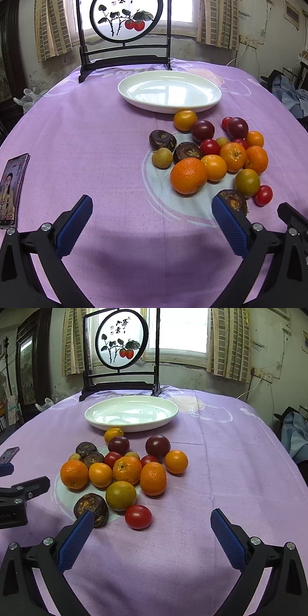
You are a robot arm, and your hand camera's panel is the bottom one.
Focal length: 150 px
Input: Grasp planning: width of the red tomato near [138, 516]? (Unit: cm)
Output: 3.1
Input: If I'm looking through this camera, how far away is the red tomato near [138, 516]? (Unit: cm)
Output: 15.5
